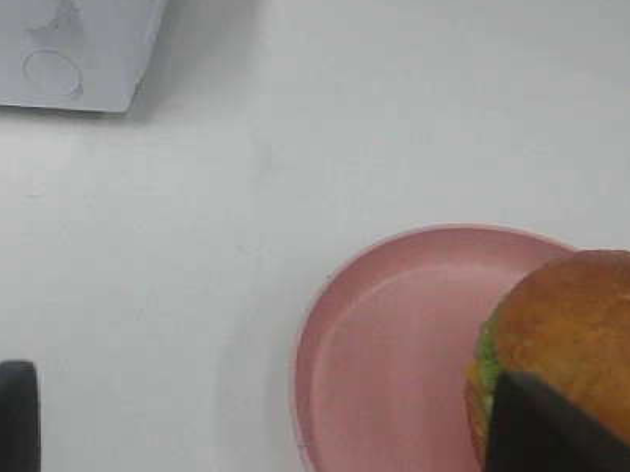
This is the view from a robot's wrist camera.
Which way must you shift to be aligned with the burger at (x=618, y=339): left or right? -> right
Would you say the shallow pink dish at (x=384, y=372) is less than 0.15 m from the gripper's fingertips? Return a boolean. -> false
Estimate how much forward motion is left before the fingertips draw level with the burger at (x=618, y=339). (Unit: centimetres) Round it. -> 16
